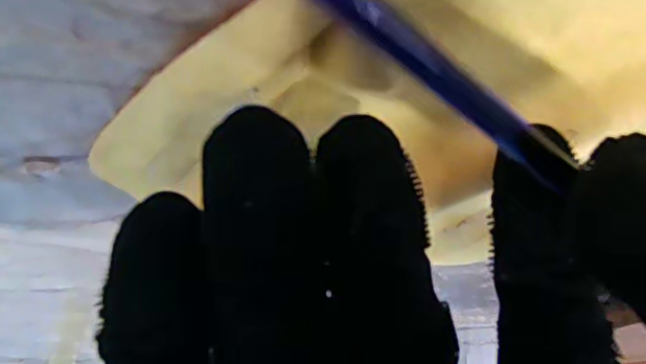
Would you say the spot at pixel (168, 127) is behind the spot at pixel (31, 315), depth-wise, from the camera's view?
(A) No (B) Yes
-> A
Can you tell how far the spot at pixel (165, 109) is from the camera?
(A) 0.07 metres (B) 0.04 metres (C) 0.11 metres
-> C
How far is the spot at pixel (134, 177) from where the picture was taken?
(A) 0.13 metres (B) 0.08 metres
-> A
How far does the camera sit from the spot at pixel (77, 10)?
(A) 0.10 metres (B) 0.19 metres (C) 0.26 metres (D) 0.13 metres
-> A
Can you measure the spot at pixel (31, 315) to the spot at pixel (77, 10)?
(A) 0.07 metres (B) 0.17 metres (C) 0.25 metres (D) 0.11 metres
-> B
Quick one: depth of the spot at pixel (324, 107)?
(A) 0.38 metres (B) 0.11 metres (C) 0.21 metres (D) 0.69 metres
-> B
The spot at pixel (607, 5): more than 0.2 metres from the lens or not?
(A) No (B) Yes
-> A
